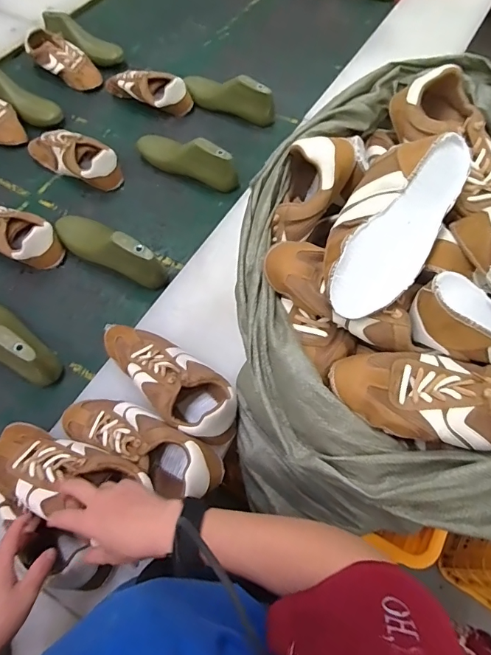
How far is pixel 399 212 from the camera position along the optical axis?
1.553 feet

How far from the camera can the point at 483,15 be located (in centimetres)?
126.7

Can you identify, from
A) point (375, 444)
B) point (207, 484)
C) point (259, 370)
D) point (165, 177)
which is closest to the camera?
point (375, 444)

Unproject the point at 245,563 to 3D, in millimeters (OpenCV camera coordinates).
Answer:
(0, 212, 377)

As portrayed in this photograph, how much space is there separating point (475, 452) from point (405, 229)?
0.247m

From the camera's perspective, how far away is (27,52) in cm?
113.9

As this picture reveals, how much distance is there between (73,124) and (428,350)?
1.026 meters

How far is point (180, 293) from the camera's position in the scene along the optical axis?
0.758 m

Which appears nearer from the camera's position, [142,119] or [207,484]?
[207,484]

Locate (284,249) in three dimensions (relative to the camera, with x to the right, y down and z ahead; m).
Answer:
(0.046, -0.092, 0.493)

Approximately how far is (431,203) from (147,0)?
1324 mm

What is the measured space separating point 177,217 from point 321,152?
47.9cm

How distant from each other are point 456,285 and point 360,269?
10.8 cm

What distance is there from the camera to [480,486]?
40.2 cm

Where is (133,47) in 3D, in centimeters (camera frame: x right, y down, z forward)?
(-32.4, -81.2, 121.6)

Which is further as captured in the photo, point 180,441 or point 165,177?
point 165,177

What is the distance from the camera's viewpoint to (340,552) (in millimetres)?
375

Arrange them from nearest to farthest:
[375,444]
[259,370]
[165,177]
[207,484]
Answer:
[375,444] → [259,370] → [207,484] → [165,177]

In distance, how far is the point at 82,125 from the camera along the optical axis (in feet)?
3.520

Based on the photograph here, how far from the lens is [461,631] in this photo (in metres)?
0.690

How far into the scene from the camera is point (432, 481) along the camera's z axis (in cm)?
40.2

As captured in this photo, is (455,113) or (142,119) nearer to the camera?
(455,113)

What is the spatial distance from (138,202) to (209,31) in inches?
27.61
